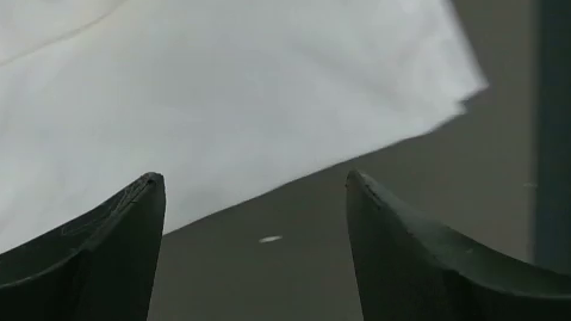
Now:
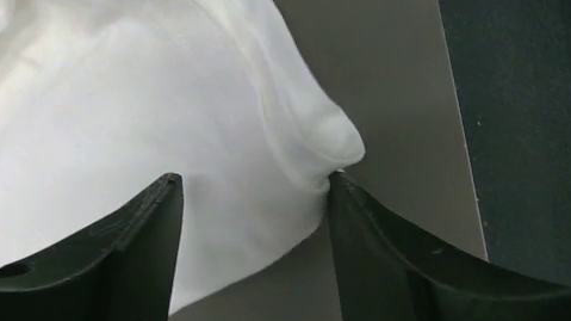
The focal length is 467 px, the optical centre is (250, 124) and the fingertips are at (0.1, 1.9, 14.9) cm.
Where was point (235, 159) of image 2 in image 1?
[371, 71]
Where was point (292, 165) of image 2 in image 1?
[423, 84]
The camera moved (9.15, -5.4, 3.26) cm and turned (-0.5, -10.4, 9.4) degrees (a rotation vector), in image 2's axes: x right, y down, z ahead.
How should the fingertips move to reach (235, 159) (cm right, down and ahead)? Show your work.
In image 1: (371, 71)
Lens distortion: small
Corrected for the turn = (371, 71) rotated by (0.5, 10.4, -9.4) degrees = (455, 36)
Parallax in x = 455 - 235 = 220 px
Pixels from centre = 455 - 250 = 205 px
Depth = (focal length * move right - pixels from centre * move ahead) / parallax = (467 * 9.15 - 205 * 3.26) / 220 = (4273.05 - 668.3) / 220 = 3604.75 / 220 = 16.4 cm
Right of the camera = (x - centre x) * depth / focal length = (235 - 250) * 16.4 / 467 = -0.5 cm
Down from the camera = (y - centre y) * depth / focal length = (159 - 124) * 16.4 / 467 = 1.2 cm
From the fingertips = (right, down, depth) - fingertips = (-0.5, 1.2, 16.4) - (0.1, 1.9, 14.9) = (-0.6, -0.7, 1.5) cm
Would the fingertips close on that exact spot? maybe
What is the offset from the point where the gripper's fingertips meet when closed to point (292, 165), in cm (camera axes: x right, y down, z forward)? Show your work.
In image 1: (423, 84)
Lens distortion: small
Corrected for the turn = (423, 84) rotated by (0.5, 10.4, -9.4) degrees = (517, 39)
Parallax in x = 517 - 292 = 225 px
Pixels from centre = 517 - 250 = 267 px
Depth = (focal length * move right - pixels from centre * move ahead) / parallax = (467 * 9.15 - 267 * 3.26) / 225 = (4273.05 - 870.42) / 225 = 3402.63 / 225 = 15.1 cm
Right of the camera = (x - centre x) * depth / focal length = (292 - 250) * 15.1 / 467 = 1.4 cm
Down from the camera = (y - centre y) * depth / focal length = (165 - 124) * 15.1 / 467 = 1.3 cm
From the fingertips = (right, down, depth) - fingertips = (1.4, 1.3, 15.1) - (0.1, 1.9, 14.9) = (1.3, -0.6, 0.2) cm
Would the fingertips close on that exact spot? maybe
